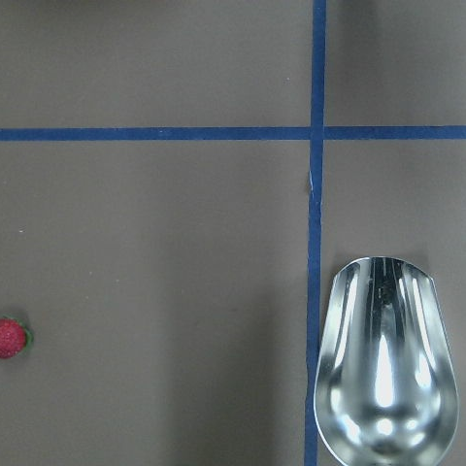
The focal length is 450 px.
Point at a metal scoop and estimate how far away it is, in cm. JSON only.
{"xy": [385, 363], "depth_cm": 31.7}
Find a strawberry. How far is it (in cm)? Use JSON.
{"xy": [4, 338], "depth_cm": 34.5}
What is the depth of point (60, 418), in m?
0.368
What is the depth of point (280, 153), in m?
0.346
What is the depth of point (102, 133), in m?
0.359
